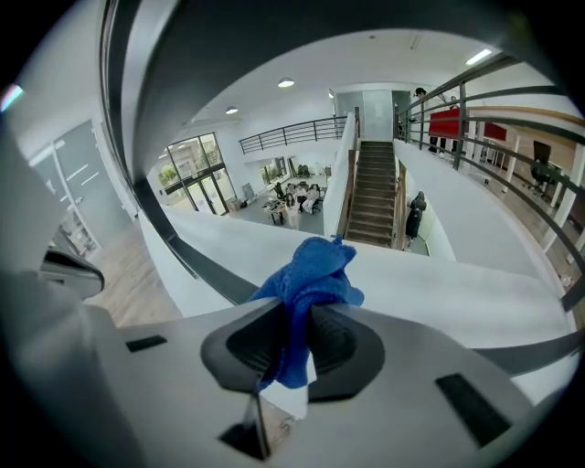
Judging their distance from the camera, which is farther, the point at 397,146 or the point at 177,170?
the point at 177,170

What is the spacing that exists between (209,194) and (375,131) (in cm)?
875.4

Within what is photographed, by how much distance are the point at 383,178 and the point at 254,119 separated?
6.675 metres

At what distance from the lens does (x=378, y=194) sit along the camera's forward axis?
3.583 meters

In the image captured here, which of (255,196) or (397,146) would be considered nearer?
(397,146)

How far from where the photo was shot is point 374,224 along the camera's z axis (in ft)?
11.188

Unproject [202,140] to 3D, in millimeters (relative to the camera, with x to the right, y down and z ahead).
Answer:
(-4610, -4500, 5445)

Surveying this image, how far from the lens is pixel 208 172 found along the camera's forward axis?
243.65 inches

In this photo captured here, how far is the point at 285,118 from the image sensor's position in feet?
17.492

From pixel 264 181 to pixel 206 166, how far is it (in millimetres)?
4526

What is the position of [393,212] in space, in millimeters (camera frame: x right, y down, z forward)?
(2693, -468, 3255)

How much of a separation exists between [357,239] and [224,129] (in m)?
8.299

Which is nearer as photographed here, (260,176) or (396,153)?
(396,153)

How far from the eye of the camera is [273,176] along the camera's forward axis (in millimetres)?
10611

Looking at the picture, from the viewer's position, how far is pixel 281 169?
11194mm

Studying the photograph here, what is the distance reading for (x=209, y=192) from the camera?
6.491 metres

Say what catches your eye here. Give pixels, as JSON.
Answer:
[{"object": "cloth", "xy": [316, 272]}]

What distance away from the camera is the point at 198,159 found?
559.6 centimetres
